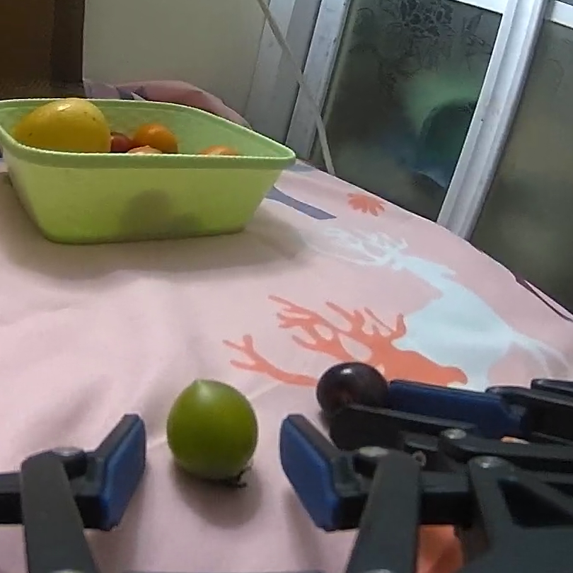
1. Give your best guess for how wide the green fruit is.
1.1 inches.
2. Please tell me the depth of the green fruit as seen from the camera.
5.6 inches.
